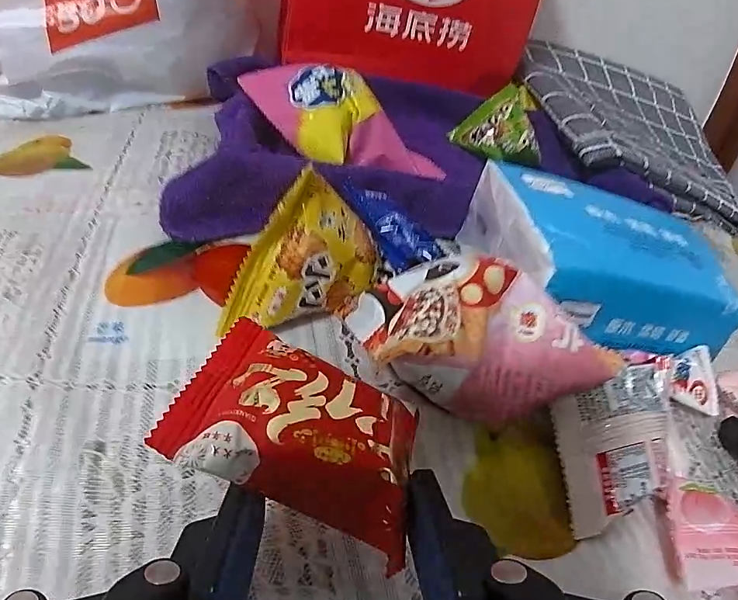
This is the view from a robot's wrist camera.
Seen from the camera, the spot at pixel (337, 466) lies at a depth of ninety-eight millimetres.
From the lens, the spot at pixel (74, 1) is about two hundred fifty-six millimetres away.
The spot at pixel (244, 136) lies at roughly two hundred forty-nine millimetres from the camera.
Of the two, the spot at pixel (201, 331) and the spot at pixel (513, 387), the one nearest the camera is the spot at pixel (513, 387).
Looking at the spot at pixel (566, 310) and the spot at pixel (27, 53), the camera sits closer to the spot at pixel (566, 310).
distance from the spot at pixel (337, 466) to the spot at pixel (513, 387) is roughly eighty millimetres
